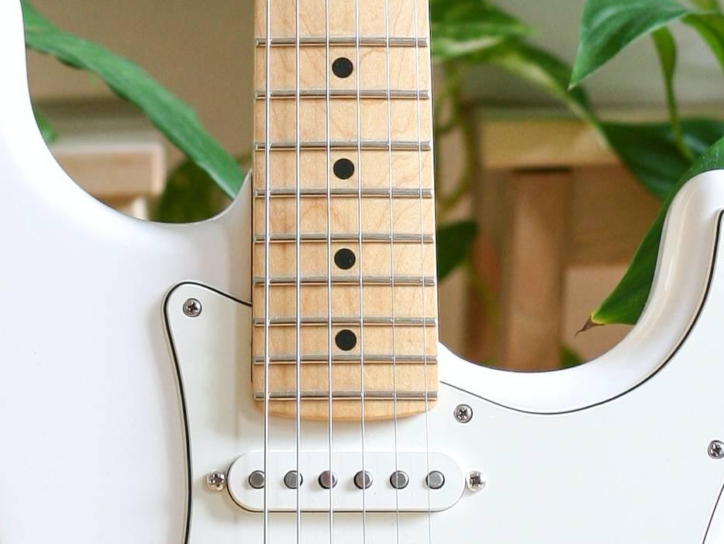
What's the distance to the fret wire near (350, 359) from the camera position? Tell me briefly.
Close to 18.5 inches.

What is the length of the fret wire near (350, 359) at its widest or tallest, whichever is longer? Tell me briefly.
around 2.2 inches

What is the Euclidean distance between the fret wire near (350, 359) and the single-coil pickup near (344, 482)? Tell me briefly.
I get 1.5 inches.

camera to the single-coil pickup near (344, 482) distance pls
Tell me briefly.
It's about 18.1 inches away.

